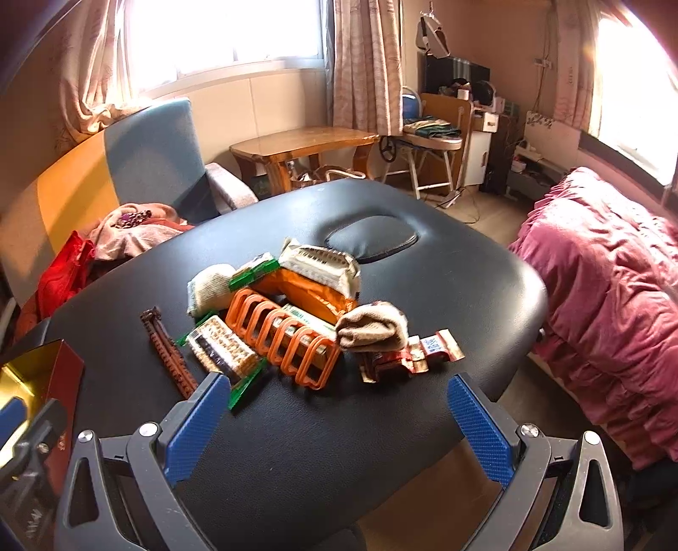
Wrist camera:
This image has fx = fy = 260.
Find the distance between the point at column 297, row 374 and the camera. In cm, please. 22.2 cm
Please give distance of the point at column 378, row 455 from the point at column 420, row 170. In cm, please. 194.8 cm
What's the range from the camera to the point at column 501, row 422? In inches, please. 2.7 in
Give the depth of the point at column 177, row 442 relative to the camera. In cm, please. 6.1 cm
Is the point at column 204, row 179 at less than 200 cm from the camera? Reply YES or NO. YES
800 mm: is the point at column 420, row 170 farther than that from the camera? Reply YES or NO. YES
